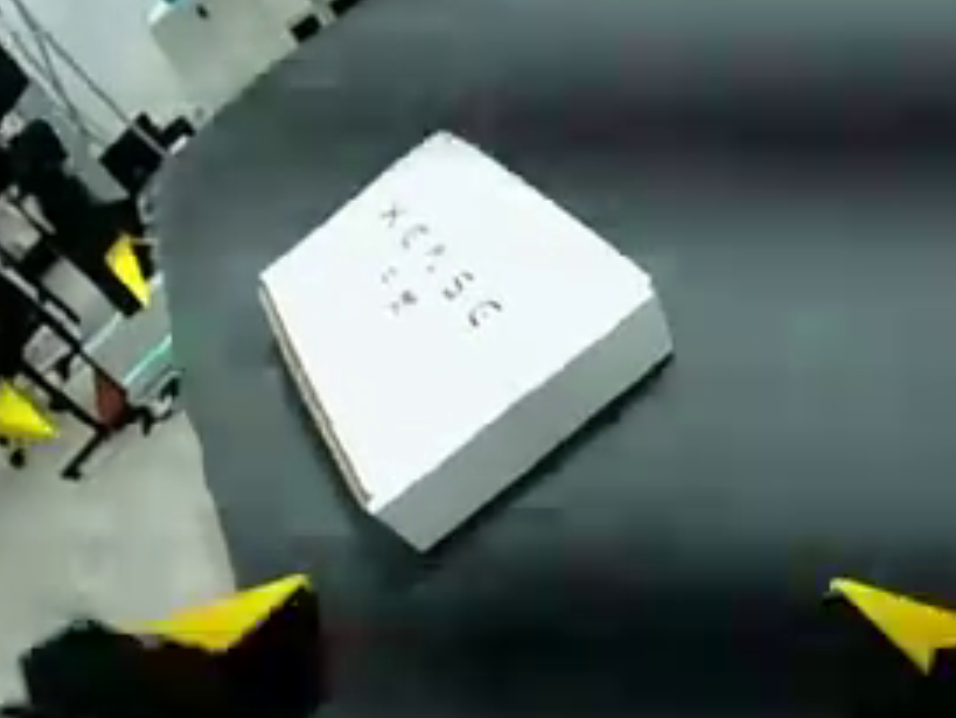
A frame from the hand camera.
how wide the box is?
152 mm
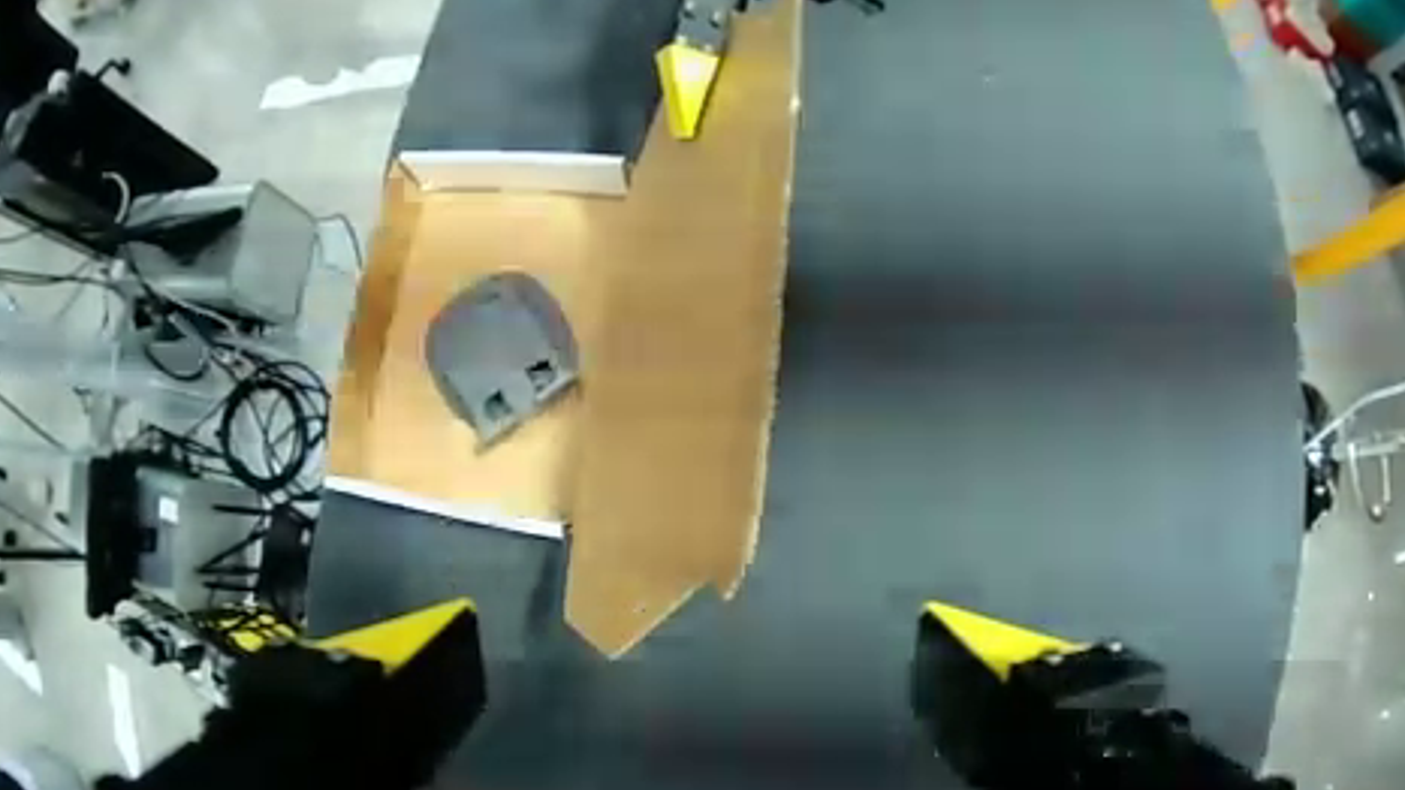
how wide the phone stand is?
84 mm
